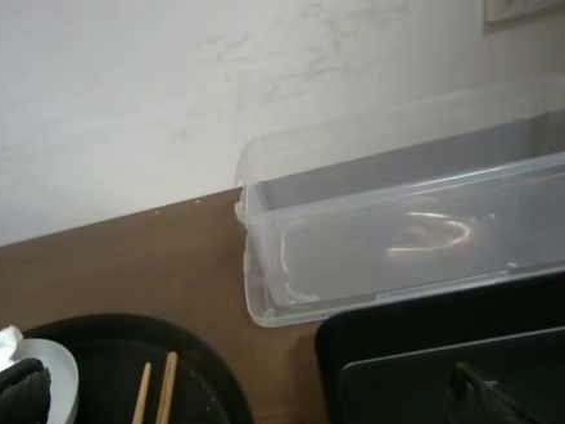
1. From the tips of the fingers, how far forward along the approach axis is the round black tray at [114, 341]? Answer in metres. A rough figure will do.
0.23 metres
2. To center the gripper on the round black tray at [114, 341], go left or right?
left
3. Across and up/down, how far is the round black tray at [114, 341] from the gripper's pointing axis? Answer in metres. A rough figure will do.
left by 0.12 metres / down by 0.18 metres
